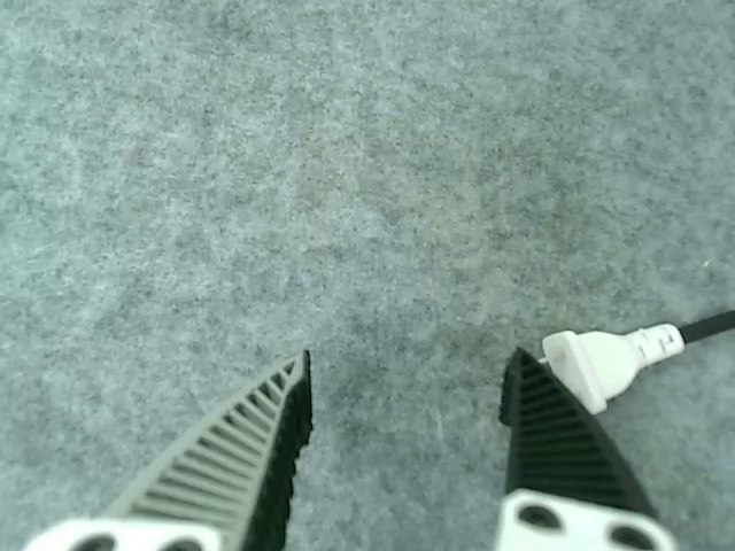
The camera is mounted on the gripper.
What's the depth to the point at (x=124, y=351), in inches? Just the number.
6
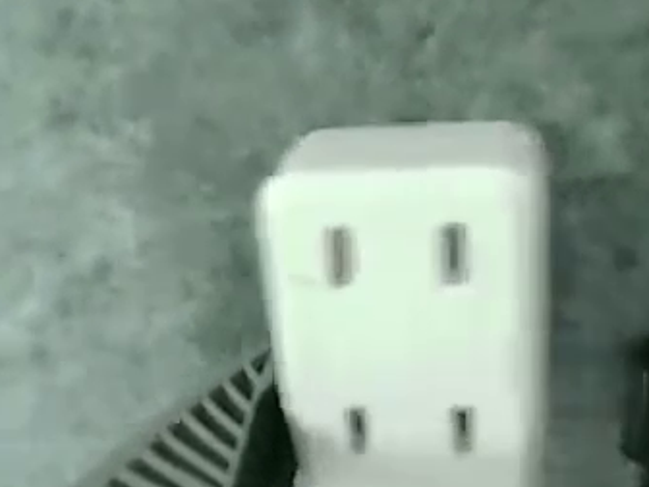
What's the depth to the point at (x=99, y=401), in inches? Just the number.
5
